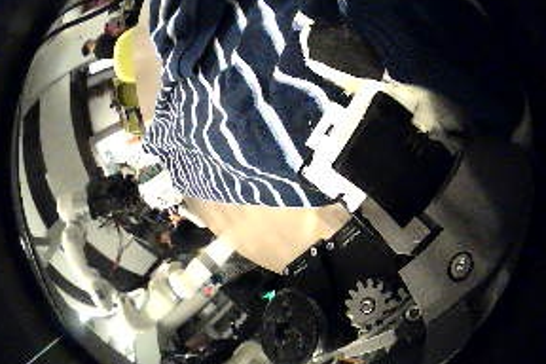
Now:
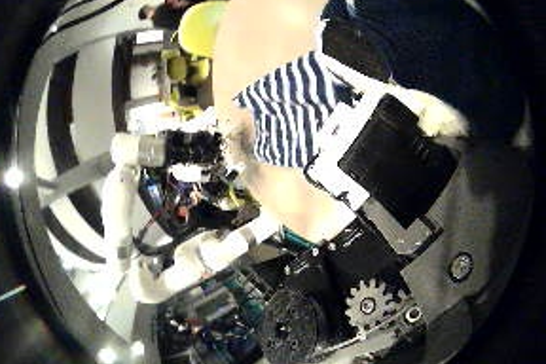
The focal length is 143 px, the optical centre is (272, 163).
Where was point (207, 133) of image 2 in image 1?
[129, 180]
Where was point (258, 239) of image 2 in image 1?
[219, 263]
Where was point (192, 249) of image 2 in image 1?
[161, 280]
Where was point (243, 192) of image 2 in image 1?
hidden
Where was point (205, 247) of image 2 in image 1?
[173, 277]
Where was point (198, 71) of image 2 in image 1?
hidden
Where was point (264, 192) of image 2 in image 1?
[206, 218]
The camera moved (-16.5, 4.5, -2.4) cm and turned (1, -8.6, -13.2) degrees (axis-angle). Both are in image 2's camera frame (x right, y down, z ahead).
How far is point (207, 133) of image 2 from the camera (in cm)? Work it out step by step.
Same point in image 1: (129, 180)
Lens distortion: too large to triangulate
Depth ≈ 34.8 cm
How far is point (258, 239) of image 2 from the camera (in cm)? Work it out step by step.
Same point in image 1: (219, 263)
Lens distortion: too large to triangulate
Depth ≈ 52.1 cm
